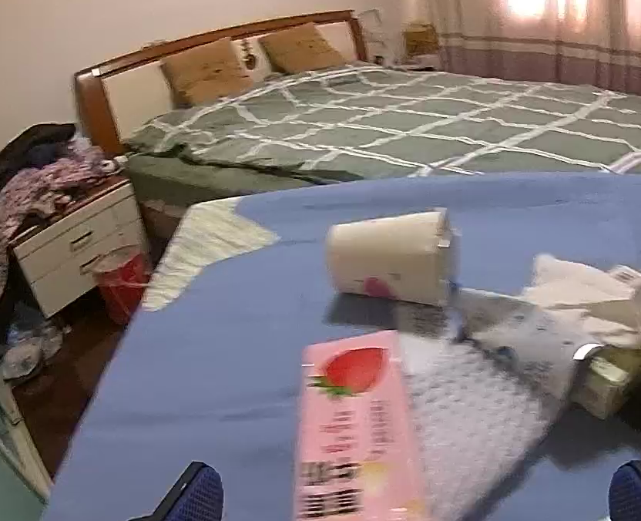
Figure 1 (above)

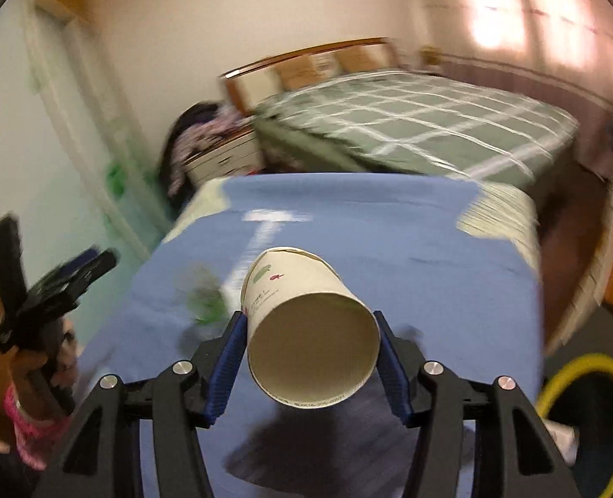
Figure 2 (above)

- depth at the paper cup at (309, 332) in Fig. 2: 0.3 ft
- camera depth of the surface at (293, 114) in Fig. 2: 5.5 ft
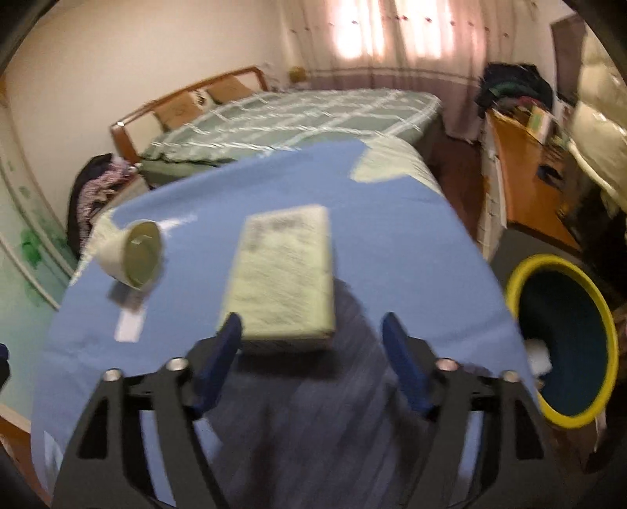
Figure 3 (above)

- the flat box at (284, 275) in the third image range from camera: 0.6 ft
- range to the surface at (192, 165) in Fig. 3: 3.8 ft
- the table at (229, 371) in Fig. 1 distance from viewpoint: 1.1 ft
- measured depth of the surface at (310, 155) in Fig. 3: 1.1 ft
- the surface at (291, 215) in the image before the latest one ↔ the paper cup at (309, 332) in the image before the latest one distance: 1.1 ft
